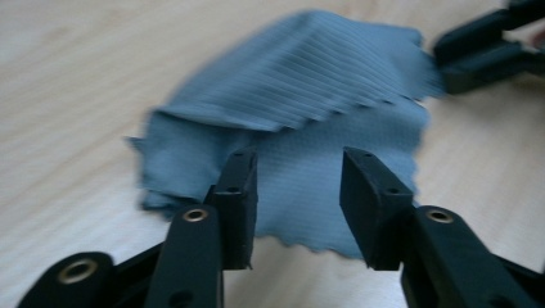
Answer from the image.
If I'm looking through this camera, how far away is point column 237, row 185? approx. 82 mm
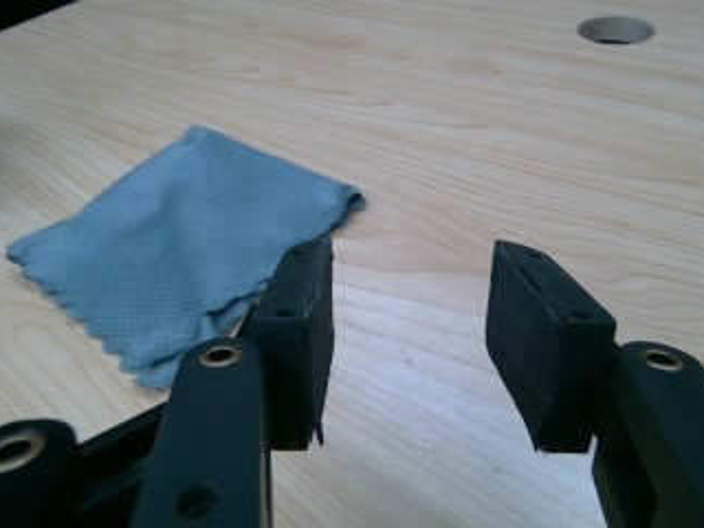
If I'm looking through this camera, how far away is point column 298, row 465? approx. 151 mm
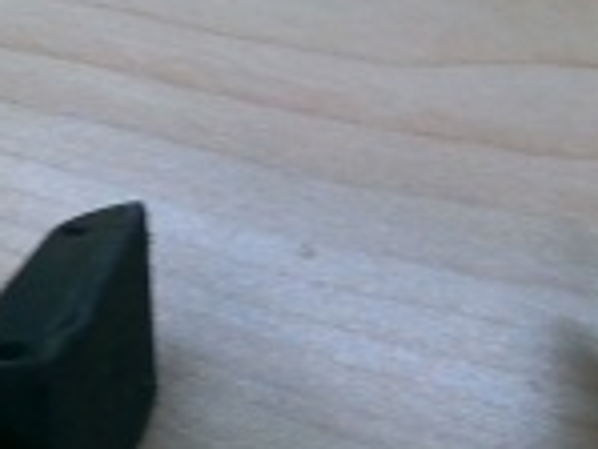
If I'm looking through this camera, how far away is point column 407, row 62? approx. 132 mm
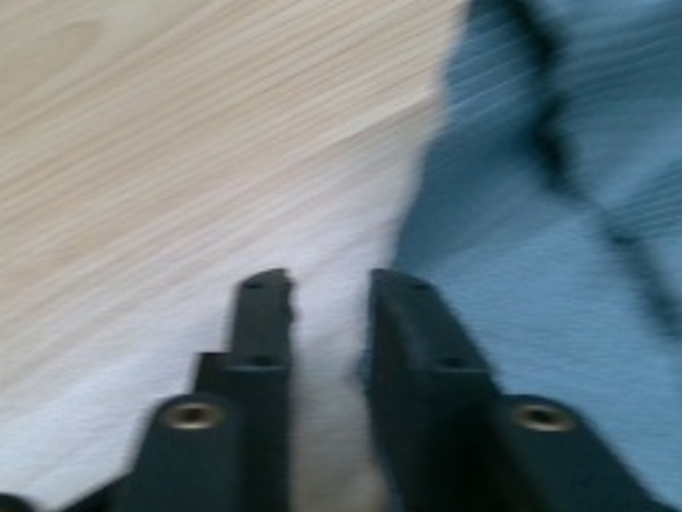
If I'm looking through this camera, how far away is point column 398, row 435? approx. 82 mm
